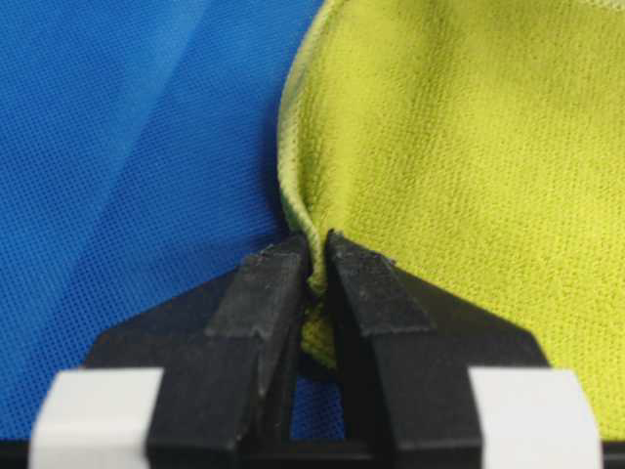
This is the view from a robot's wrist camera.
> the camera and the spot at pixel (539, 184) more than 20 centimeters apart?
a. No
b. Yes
a
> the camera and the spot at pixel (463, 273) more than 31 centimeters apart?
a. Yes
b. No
b
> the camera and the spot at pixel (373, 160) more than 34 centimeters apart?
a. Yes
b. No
b
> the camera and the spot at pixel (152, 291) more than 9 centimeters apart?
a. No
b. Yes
b
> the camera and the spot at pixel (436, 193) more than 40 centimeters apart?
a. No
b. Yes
a
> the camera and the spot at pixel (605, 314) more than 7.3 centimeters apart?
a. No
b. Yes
b
